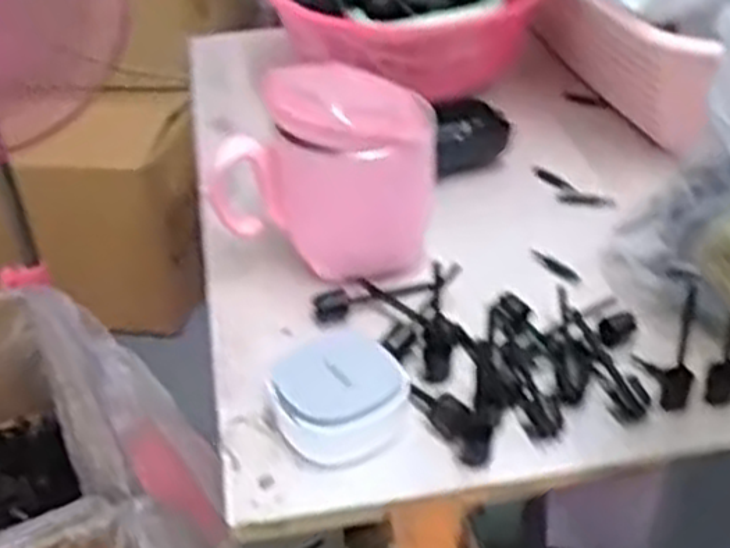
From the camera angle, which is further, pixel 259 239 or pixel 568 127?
pixel 568 127

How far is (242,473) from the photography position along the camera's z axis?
43.7 cm

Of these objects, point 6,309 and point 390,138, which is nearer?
point 390,138

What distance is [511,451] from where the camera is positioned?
43.8 centimetres

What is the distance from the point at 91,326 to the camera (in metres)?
1.073

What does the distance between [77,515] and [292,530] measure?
40.1 centimetres

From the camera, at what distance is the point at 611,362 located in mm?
479

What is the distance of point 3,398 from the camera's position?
104.2 centimetres

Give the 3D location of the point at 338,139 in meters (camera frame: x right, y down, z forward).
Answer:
(-0.012, -0.063, 0.492)

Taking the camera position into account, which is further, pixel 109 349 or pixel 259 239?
pixel 109 349

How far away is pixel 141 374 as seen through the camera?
110.0cm

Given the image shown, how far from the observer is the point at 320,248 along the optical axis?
547mm

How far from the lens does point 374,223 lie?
1.735ft

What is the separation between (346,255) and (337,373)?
11.0 centimetres

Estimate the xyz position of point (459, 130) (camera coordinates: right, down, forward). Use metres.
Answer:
(0.058, -0.089, 0.641)

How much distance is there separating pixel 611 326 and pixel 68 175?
1.156 meters

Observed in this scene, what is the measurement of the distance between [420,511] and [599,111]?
1.128 feet

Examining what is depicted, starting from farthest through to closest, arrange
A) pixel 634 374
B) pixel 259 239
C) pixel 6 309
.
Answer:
pixel 6 309
pixel 259 239
pixel 634 374

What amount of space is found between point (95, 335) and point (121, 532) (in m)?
0.355

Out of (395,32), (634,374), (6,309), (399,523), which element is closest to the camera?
(399,523)

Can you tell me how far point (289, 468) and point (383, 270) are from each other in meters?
0.144

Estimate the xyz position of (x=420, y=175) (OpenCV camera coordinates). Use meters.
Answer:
(0.027, -0.048, 0.511)

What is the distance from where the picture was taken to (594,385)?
0.466 meters
